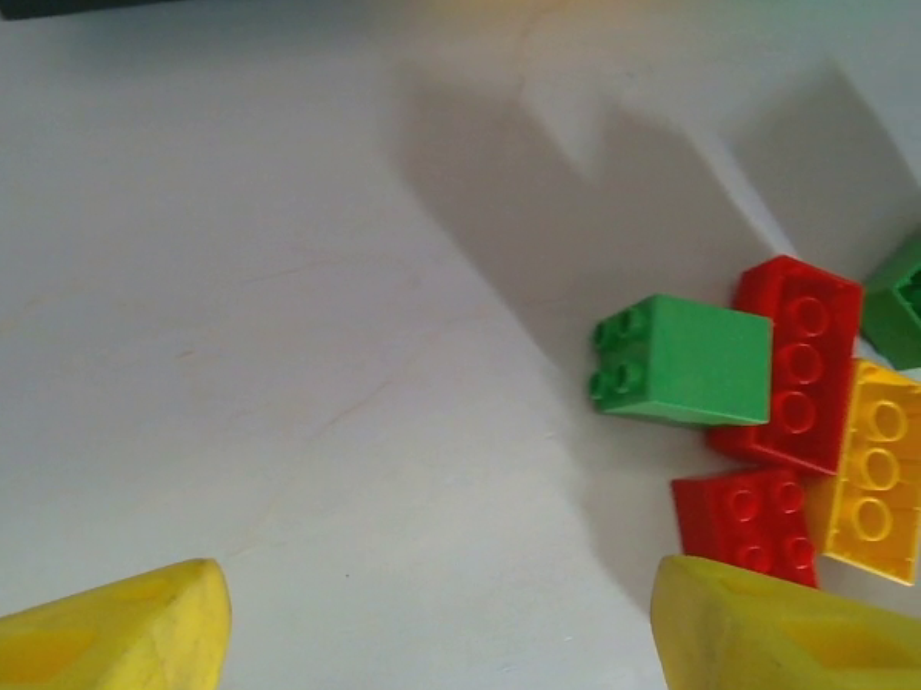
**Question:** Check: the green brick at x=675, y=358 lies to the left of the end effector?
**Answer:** no

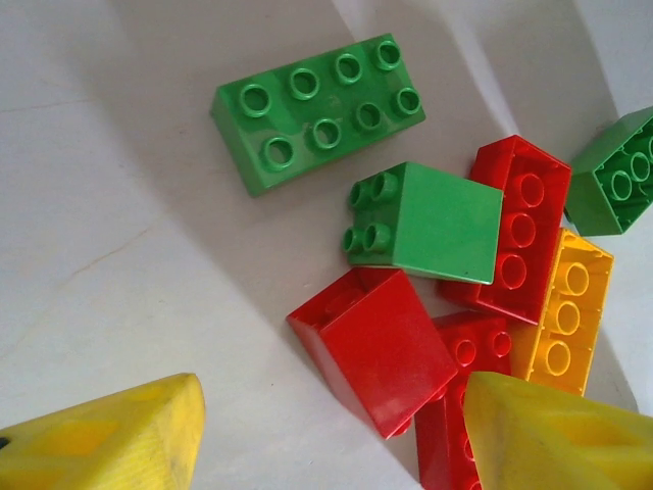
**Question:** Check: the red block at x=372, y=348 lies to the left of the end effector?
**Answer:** no

